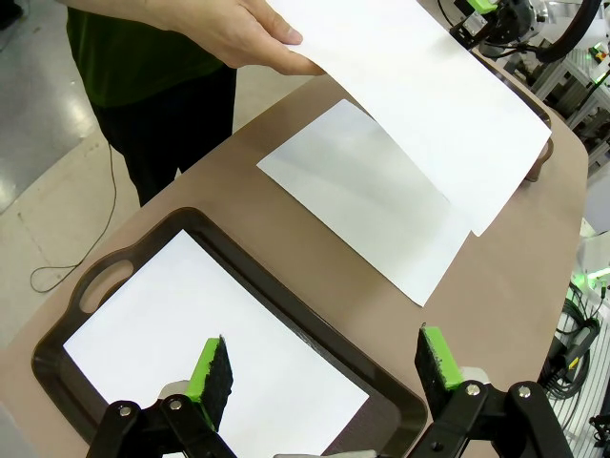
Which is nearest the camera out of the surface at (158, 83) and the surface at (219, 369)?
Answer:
surface at (219, 369)
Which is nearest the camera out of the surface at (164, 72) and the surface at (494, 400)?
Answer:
surface at (494, 400)
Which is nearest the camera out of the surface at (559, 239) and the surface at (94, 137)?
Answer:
surface at (559, 239)
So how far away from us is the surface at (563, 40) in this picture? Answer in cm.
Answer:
29.1
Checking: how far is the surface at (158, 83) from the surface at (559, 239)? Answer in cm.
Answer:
79.1
